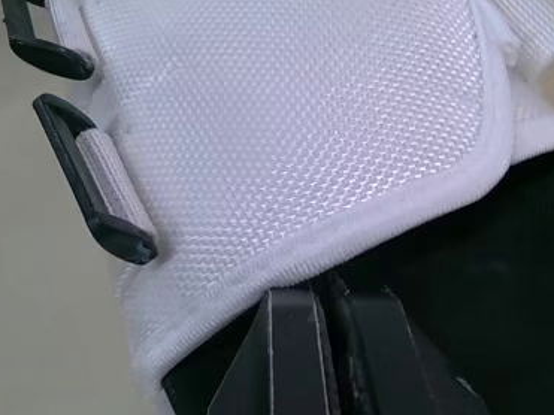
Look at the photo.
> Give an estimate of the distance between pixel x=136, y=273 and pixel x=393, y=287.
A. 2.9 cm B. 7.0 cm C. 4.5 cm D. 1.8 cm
C.
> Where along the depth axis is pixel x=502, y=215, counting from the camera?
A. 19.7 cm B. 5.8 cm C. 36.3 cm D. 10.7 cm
D.
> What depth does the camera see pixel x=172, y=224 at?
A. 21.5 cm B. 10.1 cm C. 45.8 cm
B.
